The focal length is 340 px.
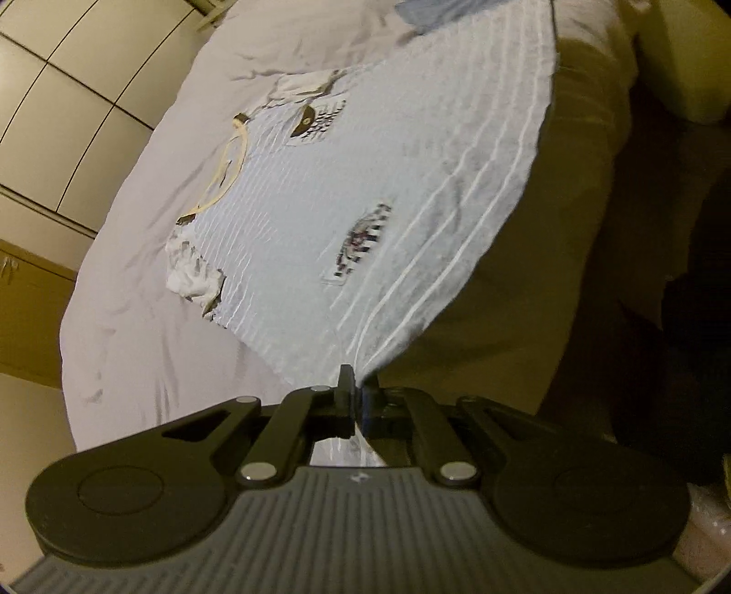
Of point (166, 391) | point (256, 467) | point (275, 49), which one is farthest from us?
point (275, 49)

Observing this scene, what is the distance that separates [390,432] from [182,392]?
1.326 feet

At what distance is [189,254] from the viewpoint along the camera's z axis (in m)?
0.499

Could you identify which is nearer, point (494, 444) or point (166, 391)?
point (494, 444)

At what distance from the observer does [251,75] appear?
606mm

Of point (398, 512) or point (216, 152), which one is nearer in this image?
point (398, 512)

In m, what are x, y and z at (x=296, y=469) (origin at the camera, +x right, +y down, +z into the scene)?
(-0.013, 0.036, 0.063)

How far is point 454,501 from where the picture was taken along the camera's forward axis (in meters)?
0.051

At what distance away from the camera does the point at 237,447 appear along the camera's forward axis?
7.3cm

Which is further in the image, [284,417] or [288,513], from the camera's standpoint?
[284,417]

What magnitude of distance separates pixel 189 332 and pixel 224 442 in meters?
0.417

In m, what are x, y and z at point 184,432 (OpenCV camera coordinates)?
(-0.045, 0.035, 0.073)

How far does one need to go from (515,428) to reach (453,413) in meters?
0.019

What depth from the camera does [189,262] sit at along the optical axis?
0.490 metres

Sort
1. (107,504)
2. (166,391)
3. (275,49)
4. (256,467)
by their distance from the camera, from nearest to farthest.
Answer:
1. (107,504)
2. (256,467)
3. (166,391)
4. (275,49)

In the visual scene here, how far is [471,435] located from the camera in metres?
0.078

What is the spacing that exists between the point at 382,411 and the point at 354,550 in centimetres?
5.9

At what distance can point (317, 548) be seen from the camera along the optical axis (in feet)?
0.134

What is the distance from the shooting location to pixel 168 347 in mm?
451

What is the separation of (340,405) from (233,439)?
0.128 ft

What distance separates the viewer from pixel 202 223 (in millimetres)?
509

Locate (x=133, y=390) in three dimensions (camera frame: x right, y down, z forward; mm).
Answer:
(-399, 168, 481)

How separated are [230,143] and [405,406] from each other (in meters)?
0.613
